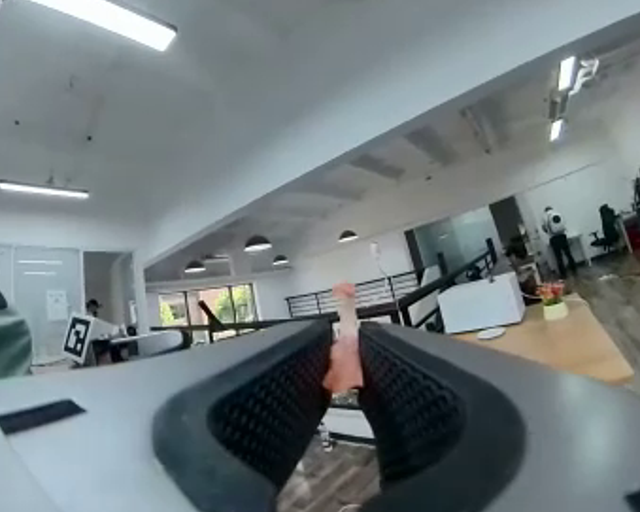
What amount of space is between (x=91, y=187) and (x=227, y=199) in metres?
3.09

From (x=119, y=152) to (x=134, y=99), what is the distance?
55.62 inches

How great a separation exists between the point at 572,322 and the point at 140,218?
19.251 ft

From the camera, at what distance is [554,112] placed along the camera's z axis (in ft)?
10.29

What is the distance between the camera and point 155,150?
13.312 feet

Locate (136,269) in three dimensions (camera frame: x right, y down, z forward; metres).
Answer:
(-3.215, 0.352, 4.731)

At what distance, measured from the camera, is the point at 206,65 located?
2.56 metres

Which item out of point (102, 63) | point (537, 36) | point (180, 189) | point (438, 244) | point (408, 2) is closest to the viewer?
point (537, 36)

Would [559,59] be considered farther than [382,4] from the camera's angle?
No

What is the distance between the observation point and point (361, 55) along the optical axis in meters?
1.84

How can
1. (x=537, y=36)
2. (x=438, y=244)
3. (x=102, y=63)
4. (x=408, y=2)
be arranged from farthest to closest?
(x=438, y=244) > (x=102, y=63) > (x=408, y=2) > (x=537, y=36)

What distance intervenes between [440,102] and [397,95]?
13.30 inches

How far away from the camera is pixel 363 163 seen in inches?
215.02

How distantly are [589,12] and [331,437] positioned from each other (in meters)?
3.40

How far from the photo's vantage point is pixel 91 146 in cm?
356.1

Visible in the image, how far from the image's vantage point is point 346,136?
199.0 centimetres

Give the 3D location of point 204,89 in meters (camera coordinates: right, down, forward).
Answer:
(-1.452, -1.926, 2.948)

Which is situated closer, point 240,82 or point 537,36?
point 537,36

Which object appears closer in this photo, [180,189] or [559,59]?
[559,59]

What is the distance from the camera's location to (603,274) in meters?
3.67

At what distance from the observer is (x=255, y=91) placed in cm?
271.3

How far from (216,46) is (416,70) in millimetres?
2079

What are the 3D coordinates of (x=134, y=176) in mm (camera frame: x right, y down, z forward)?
(-3408, -1280, 4637)
